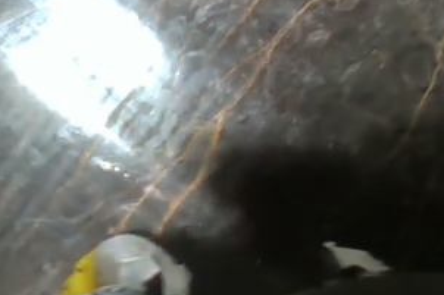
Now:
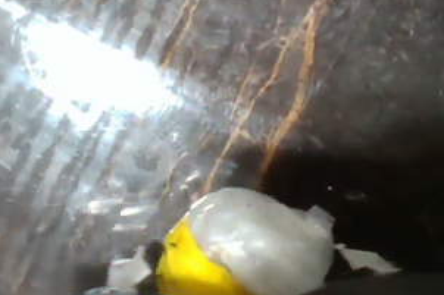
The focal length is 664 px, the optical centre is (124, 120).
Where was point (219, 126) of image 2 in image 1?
[140, 183]
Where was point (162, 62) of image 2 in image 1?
[106, 126]
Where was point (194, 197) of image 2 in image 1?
[111, 231]
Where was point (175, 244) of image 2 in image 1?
[81, 270]
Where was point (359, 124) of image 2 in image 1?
[242, 201]
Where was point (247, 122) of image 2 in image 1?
[161, 183]
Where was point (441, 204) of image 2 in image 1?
[289, 271]
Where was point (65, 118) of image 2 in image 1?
[26, 153]
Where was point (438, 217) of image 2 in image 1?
[285, 280]
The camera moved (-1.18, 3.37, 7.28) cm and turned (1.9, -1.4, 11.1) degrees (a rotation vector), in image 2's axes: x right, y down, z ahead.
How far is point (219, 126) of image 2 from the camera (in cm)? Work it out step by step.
Same point in image 1: (140, 183)
Lens distortion: small
With the camera's turn undone = (140, 183) rotated by (-1.9, 1.4, -11.1) degrees = (170, 199)
Disparity in y = 199 - 126 = 73 px
Pixels from centre = 199 - 120 = 79 px
Depth = (focal length * move down - pixels from centre * move ahead) / disparity = (664 * 3.37 - 79 * 7.28) / 73 = (2237.68 - 575.12) / 73 = 1662.56 / 73 = 22.8 cm
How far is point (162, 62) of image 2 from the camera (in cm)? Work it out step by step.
Same point in image 1: (106, 126)
Lens distortion: small
With the camera's turn undone = (106, 126) rotated by (-1.9, 1.4, -11.1) degrees = (126, 150)
Disparity in y = 150 - 62 = 88 px
Pixels from centre = 150 - 120 = 30 px
Depth = (focal length * move down - pixels from centre * move ahead) / disparity = (664 * 3.37 - 30 * 7.28) / 88 = (2237.68 - 218.4) / 88 = 2019.28 / 88 = 22.9 cm
